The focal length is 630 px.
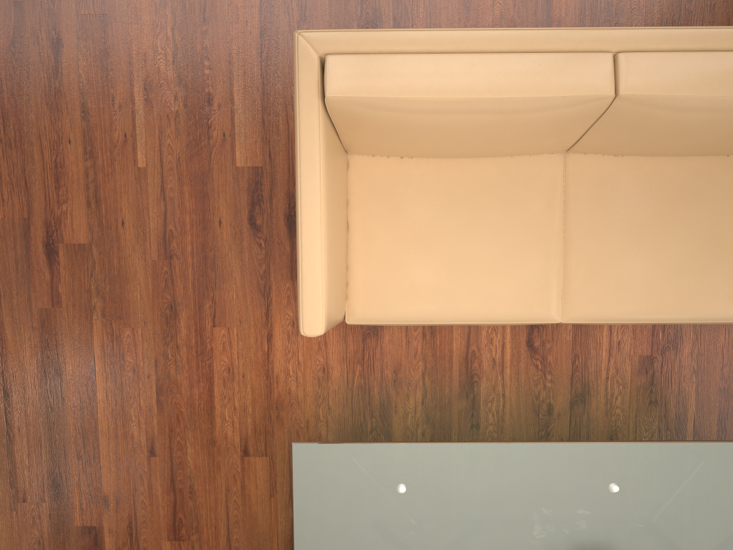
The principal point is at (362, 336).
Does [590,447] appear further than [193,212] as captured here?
No

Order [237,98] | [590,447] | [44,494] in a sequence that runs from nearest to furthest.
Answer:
[590,447], [237,98], [44,494]

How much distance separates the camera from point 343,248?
2.12 metres

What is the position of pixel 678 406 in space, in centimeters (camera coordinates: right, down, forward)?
(133, 30, 267)

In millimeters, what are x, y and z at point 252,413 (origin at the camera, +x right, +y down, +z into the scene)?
(-465, 327, 2680)

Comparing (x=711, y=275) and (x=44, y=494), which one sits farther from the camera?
(x=44, y=494)

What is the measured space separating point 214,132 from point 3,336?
1.23 m

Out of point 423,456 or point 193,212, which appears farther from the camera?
point 193,212

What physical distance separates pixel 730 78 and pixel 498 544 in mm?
1571

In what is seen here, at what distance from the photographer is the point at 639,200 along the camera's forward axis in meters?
2.17

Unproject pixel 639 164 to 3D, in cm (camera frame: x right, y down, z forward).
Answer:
(95, -59, 216)

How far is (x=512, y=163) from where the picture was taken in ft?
7.11

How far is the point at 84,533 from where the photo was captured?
2745mm

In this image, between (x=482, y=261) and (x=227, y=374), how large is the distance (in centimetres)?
117

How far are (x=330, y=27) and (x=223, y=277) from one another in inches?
42.6

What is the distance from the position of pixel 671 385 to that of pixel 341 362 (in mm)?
1394

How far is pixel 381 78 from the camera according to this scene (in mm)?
1724

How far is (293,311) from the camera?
263cm

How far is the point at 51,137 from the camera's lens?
2557mm

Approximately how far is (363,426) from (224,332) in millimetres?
705

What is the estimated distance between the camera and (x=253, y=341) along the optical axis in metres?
2.65

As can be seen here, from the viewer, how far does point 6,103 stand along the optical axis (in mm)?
2544

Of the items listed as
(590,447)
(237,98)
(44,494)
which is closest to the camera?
(590,447)
